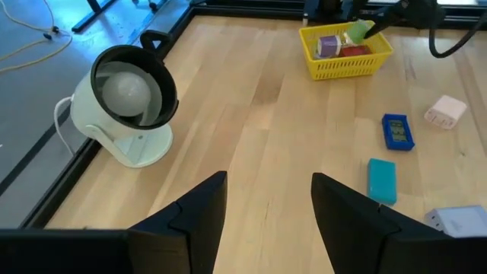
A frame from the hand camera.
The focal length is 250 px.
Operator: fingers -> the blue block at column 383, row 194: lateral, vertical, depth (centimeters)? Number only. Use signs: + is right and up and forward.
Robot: (17.6, -12.8, 19.1)
